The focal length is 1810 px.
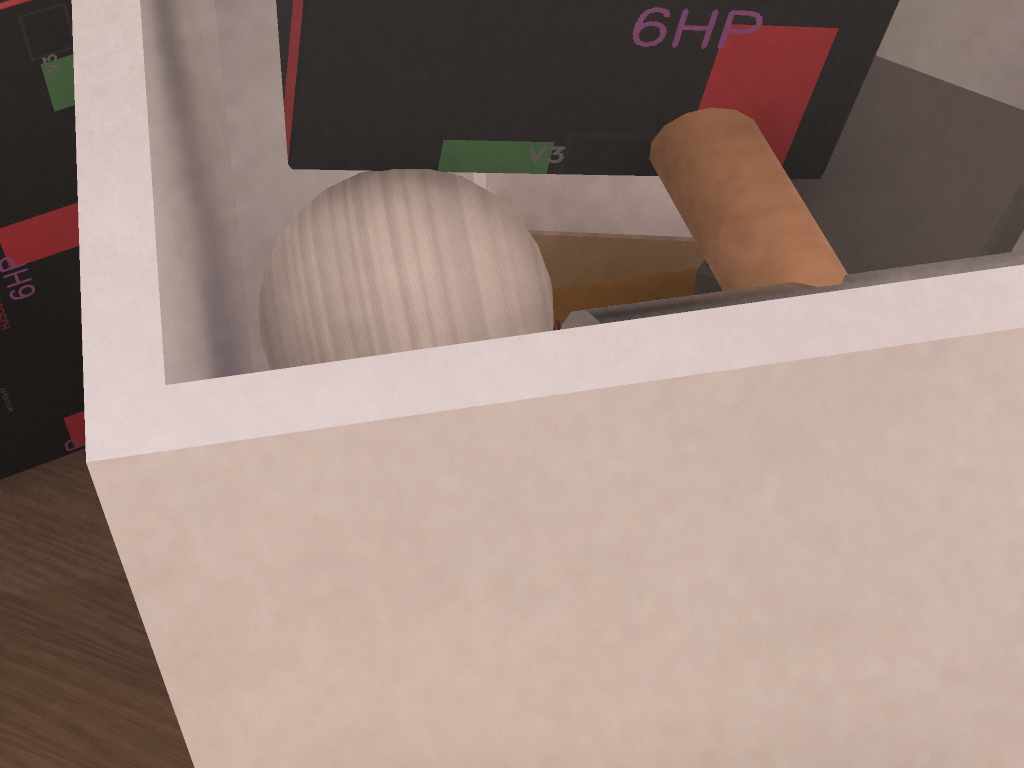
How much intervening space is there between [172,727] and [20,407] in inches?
4.11

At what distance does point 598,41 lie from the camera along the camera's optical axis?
14.85 inches

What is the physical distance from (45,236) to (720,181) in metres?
0.191

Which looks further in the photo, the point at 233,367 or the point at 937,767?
the point at 233,367

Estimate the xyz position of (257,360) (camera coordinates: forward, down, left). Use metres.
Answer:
(0.570, -0.007, 0.080)

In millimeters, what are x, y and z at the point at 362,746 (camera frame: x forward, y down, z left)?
(375, 75, 31)

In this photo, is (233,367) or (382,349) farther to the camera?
(233,367)

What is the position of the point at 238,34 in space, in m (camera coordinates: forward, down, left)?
(0.661, -0.128, 0.100)

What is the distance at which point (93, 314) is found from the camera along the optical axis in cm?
30.0

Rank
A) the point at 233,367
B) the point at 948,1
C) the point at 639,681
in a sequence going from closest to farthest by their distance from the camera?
the point at 639,681 < the point at 233,367 < the point at 948,1

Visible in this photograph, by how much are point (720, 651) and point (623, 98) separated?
12.0cm

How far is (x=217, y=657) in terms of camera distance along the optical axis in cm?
33.6

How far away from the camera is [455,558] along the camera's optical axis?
323mm

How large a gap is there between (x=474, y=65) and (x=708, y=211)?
0.059 m

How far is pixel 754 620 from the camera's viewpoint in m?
0.360

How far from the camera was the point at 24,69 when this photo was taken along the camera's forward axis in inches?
17.15

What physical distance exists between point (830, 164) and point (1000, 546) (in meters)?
0.122

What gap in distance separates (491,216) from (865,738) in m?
0.147

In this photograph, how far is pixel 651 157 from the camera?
1.336 ft

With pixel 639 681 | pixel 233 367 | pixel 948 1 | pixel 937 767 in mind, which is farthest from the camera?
pixel 948 1

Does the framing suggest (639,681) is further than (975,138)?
No

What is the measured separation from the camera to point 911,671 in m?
0.390

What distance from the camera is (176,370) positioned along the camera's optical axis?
1.030 feet
